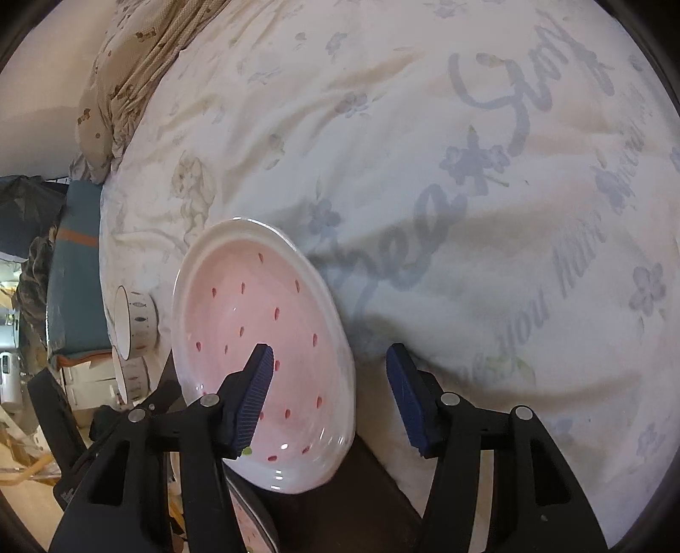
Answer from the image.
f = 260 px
Is the pink plate at (x=255, y=332) farther from the camera than the bowls at (x=136, y=319)?

Nope.

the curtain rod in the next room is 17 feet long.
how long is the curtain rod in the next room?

the curtain rod is 17 feet long.

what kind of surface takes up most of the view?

a white fabric sheet with flowers and lettering

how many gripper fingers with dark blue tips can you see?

there are two gripper fingers with dark blue tips.

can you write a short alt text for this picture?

a black gripper reaches toward a pink dish with little red marks, over a pale floral cloth.

In this picture, how far from the camera is pixel (x=160, y=116)?

13.5 in.

From this vantage point, how far off is pixel (x=305, y=388)?

6.2 in.

